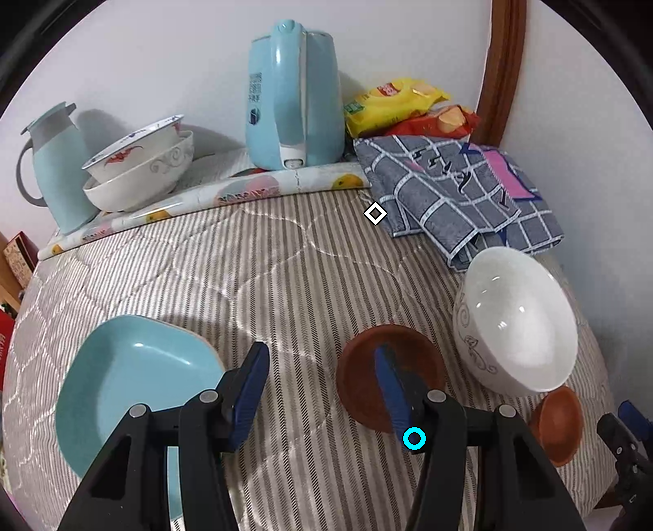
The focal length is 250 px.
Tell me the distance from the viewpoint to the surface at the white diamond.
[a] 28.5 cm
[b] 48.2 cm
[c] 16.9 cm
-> a
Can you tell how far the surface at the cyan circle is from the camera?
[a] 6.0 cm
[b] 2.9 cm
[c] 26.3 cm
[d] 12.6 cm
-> a
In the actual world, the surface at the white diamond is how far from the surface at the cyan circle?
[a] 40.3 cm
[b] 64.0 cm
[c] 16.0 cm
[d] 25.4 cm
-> d
